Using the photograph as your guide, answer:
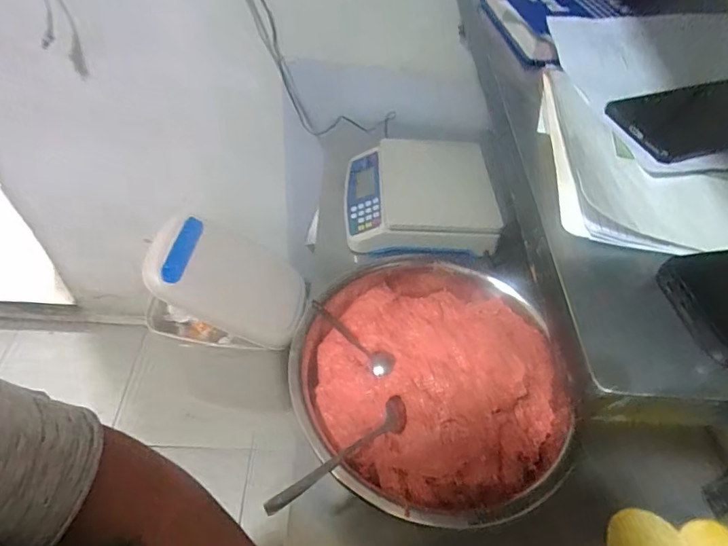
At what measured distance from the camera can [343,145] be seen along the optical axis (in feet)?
3.051

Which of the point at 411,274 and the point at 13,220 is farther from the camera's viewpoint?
the point at 13,220

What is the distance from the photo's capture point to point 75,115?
0.982m

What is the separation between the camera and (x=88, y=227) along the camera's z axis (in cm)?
120.0

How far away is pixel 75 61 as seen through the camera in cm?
87.6

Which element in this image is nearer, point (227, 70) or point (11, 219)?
point (227, 70)

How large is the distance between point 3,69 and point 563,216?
107.4 centimetres

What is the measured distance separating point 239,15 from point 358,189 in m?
0.328

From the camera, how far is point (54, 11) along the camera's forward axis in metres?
0.785

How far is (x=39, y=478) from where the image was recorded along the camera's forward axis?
10.59 inches

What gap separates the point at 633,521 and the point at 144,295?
126.1 centimetres

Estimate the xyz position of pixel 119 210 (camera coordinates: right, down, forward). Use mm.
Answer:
(-612, -156, 1175)

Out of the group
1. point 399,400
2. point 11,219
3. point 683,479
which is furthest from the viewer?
point 11,219

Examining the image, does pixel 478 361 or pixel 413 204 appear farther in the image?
pixel 413 204

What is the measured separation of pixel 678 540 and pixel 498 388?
265 mm

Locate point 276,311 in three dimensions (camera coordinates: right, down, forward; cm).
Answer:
(-18.0, 7.9, 96.8)

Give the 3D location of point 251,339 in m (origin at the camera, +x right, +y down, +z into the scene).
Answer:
(-0.239, 0.143, 1.000)

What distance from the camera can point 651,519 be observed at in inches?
19.82

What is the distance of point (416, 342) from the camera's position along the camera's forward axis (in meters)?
0.488

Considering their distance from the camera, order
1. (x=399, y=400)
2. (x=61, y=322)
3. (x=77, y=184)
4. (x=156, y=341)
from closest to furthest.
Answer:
1. (x=399, y=400)
2. (x=77, y=184)
3. (x=156, y=341)
4. (x=61, y=322)

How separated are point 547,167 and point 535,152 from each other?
0.111 ft

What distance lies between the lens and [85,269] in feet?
4.200

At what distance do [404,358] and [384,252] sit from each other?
259 mm
